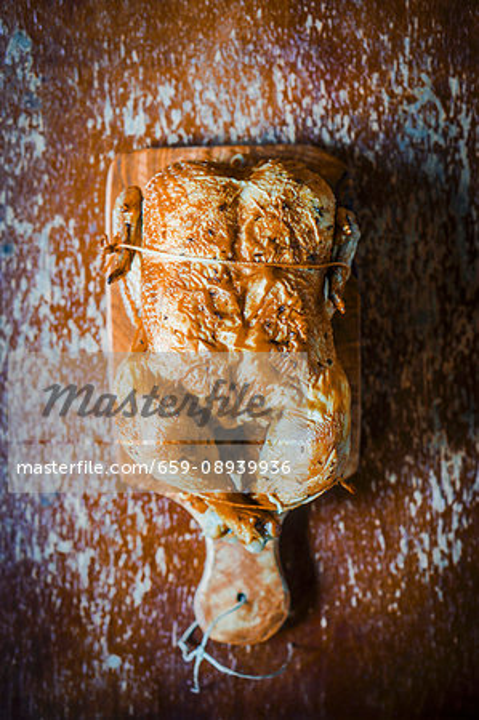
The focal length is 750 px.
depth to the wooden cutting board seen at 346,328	54.6 centimetres
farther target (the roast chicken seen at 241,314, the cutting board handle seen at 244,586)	the cutting board handle
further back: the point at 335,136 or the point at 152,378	the point at 335,136
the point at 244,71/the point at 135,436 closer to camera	the point at 135,436
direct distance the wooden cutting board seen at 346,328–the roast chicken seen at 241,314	11.8 centimetres
